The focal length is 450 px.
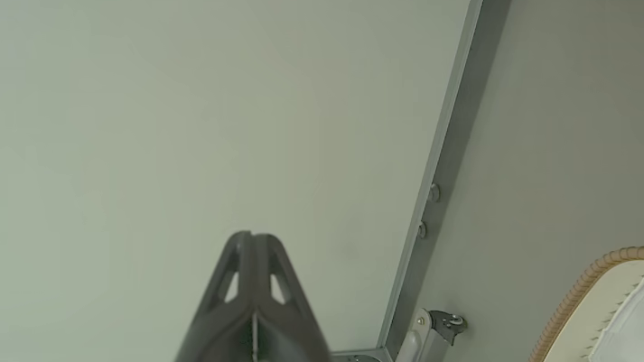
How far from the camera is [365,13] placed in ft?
2.223

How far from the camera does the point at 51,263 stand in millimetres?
718

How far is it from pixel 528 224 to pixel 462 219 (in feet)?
0.528

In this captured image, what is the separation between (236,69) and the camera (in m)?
0.666

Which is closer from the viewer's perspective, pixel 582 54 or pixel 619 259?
pixel 619 259

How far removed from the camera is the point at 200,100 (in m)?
0.675

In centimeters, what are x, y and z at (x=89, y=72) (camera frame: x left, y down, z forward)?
(33.6, -16.1, 60.8)

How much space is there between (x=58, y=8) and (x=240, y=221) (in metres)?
0.440

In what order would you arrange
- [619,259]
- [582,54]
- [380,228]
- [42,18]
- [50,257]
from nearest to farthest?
[619,259]
[42,18]
[582,54]
[50,257]
[380,228]

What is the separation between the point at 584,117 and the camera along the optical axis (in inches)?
24.41

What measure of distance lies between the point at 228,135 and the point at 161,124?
11.0 cm

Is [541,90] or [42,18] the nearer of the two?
[42,18]

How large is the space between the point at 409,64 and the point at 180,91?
35.6 cm

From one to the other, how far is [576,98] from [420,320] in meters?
0.456

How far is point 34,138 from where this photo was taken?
24.36 inches

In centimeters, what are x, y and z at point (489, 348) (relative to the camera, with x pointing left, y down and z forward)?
(-28.0, 28.4, 79.6)

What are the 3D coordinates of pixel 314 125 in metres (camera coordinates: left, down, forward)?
(0.013, -0.091, 0.741)

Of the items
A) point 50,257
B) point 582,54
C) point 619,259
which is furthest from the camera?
point 50,257

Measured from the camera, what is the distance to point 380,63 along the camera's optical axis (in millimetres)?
721

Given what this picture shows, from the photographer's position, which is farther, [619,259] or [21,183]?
[21,183]

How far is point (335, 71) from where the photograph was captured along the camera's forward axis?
708mm

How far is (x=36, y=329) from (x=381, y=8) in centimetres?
84.3

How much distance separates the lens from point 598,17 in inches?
23.68
